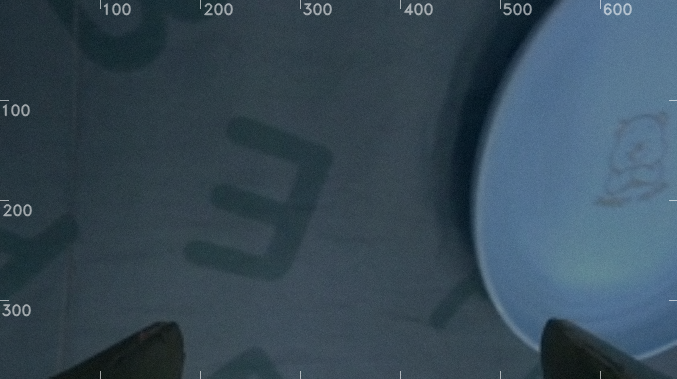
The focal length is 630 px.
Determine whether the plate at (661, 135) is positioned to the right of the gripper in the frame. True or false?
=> True
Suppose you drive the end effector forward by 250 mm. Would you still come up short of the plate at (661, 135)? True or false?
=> False
